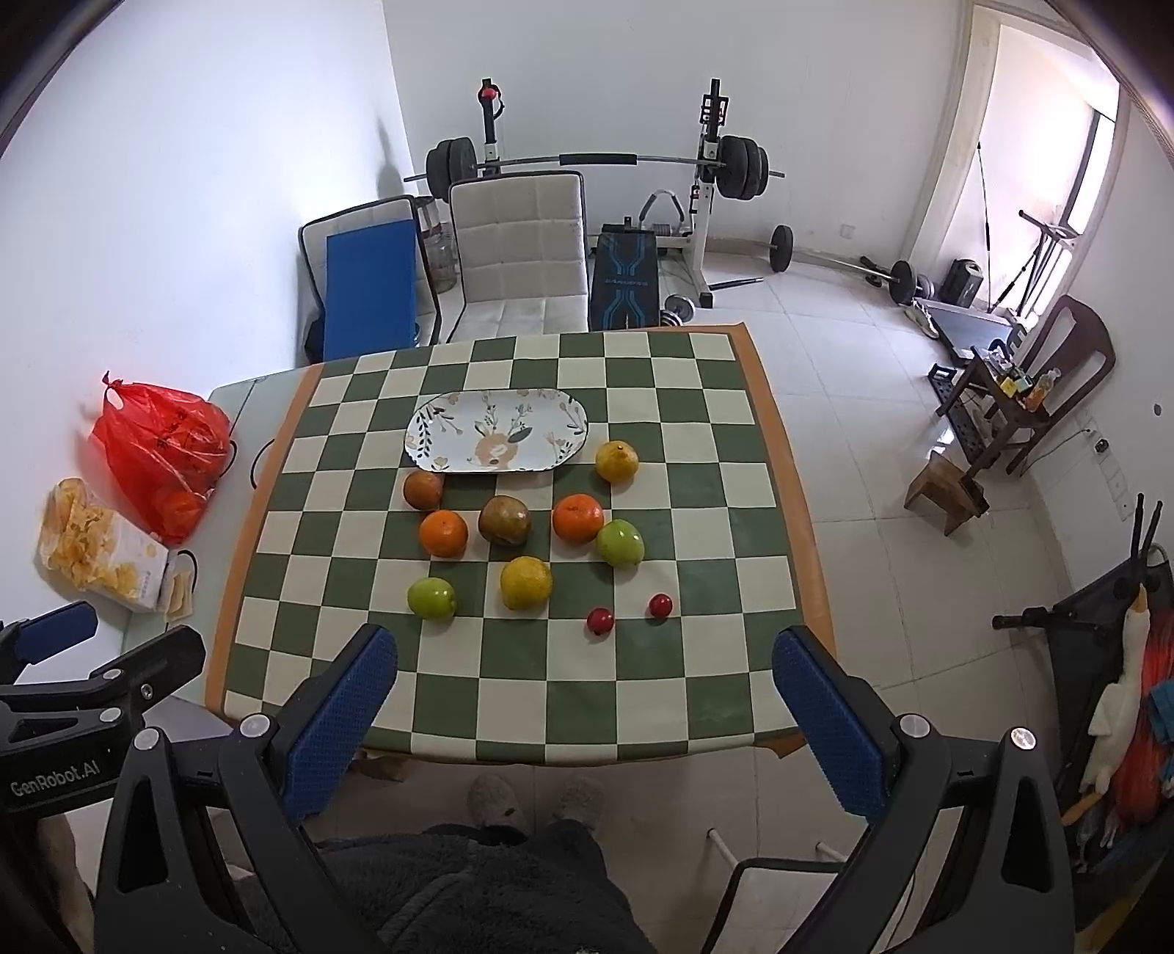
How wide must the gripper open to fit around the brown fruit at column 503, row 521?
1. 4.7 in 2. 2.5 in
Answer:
2
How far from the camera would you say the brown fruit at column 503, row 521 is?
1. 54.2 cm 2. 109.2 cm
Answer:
1
